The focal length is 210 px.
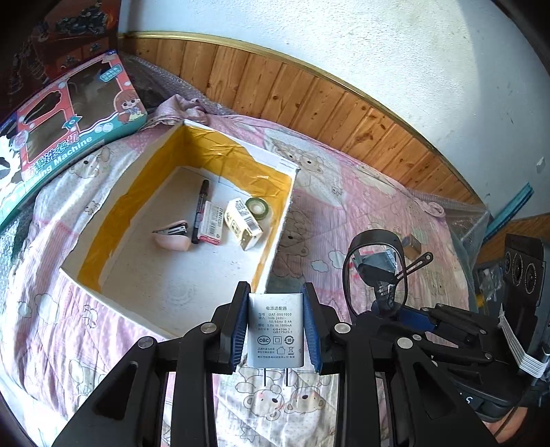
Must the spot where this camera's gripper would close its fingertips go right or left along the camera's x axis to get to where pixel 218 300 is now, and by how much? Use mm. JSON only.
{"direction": "left", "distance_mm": 87}

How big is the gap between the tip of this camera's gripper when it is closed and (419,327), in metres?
0.126

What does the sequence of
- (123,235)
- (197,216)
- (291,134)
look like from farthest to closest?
(291,134) → (197,216) → (123,235)

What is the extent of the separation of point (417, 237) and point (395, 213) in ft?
0.392

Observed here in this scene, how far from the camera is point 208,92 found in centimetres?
49.4

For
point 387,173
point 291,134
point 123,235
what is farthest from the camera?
point 387,173

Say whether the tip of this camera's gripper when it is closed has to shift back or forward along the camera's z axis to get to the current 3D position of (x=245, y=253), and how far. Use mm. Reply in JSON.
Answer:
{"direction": "forward", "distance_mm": 231}

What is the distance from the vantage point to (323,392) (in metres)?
0.278

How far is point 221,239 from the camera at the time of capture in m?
0.359

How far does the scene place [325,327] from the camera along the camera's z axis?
81 millimetres

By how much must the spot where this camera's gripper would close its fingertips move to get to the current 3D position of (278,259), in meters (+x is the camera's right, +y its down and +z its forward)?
(0.006, 0.012, 0.249)

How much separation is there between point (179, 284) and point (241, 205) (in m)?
0.162

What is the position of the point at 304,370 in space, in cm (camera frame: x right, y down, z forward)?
(4.9, 22.5, 29.1)

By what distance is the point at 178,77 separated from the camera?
0.441 metres

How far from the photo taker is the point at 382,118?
506mm

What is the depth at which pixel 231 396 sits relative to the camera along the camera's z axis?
9.24 inches

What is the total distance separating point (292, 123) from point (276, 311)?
23.47 inches

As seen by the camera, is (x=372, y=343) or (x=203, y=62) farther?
(x=203, y=62)

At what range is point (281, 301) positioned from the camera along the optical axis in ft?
0.355

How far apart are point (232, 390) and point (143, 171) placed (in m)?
0.353

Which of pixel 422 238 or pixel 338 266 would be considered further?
pixel 422 238

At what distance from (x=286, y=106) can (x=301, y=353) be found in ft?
1.982

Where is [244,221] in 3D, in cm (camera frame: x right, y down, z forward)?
(-4.8, -1.7, 33.0)

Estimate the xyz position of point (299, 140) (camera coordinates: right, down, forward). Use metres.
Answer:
(0.075, -0.276, 0.584)

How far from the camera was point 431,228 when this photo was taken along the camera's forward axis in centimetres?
68.6

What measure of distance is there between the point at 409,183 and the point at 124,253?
0.905m

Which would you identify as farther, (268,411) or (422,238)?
(422,238)
